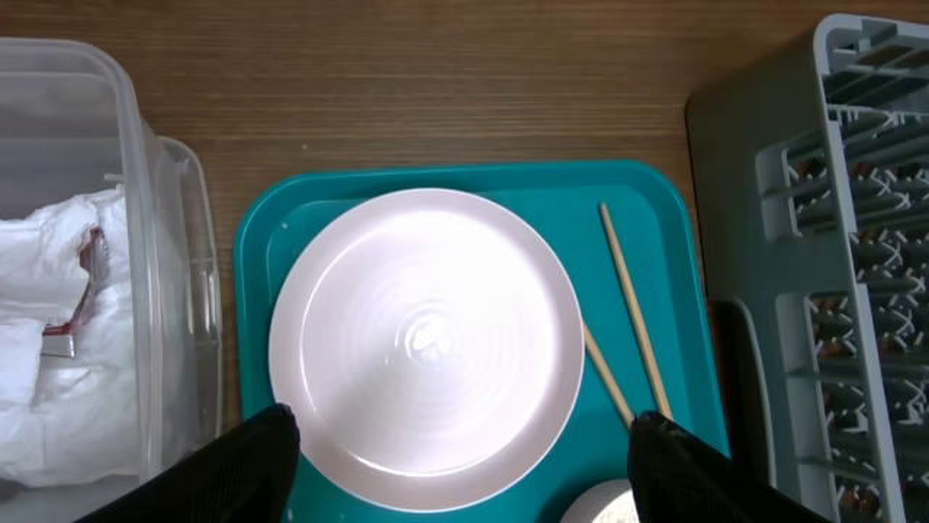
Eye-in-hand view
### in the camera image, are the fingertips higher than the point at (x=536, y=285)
no

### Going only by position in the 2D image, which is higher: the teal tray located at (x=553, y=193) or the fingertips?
the teal tray located at (x=553, y=193)

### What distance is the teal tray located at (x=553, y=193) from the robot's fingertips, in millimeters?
approximately 261 mm

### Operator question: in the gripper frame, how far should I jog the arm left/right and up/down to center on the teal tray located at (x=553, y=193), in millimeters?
right 62 mm and down 31 mm

